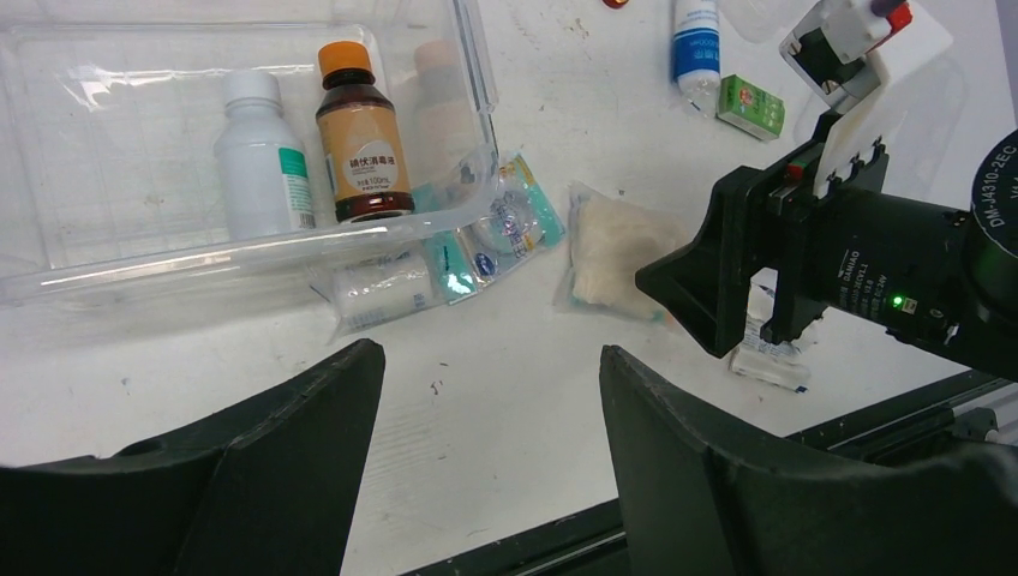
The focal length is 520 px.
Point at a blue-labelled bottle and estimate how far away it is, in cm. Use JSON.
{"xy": [696, 42], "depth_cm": 39.8}
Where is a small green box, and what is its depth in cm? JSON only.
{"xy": [750, 108], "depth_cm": 42.3}
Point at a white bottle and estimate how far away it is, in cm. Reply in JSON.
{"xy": [259, 168], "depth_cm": 26.2}
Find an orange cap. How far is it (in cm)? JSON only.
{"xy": [345, 57], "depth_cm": 28.8}
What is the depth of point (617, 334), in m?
0.39
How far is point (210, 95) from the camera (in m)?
0.29
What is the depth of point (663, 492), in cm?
8.8
